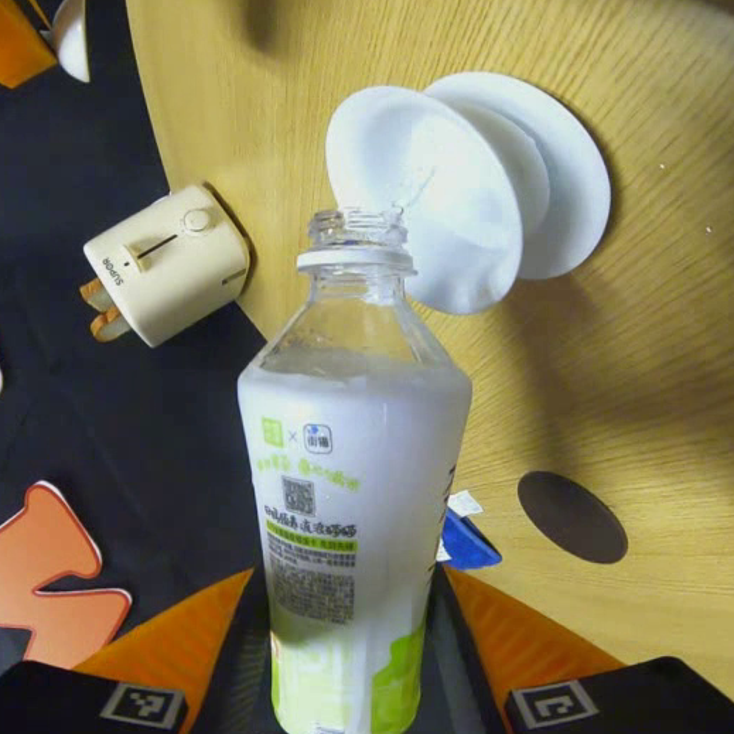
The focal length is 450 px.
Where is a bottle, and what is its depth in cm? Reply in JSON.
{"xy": [352, 389], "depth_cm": 8.8}
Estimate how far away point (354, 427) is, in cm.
8.9
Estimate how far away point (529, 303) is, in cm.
17.9
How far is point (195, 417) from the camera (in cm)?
53.2
